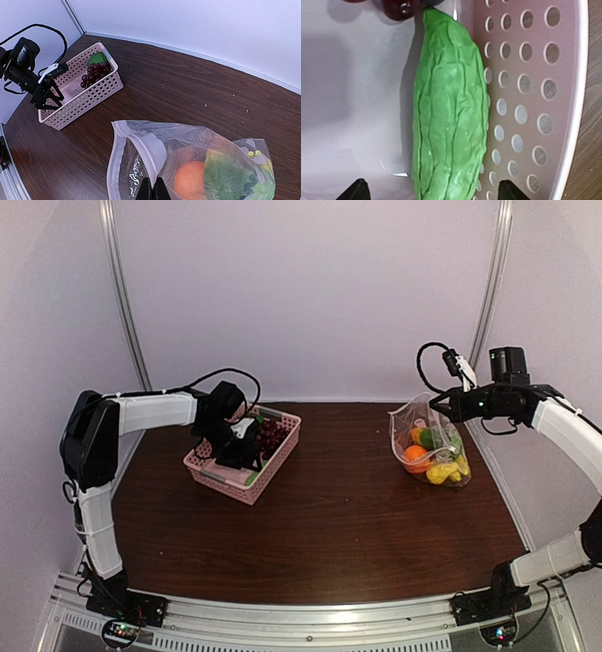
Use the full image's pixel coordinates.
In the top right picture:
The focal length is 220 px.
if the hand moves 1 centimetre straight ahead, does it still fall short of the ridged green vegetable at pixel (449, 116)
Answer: yes
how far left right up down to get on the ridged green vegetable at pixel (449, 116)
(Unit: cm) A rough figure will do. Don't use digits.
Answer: right by one centimetre and up by three centimetres
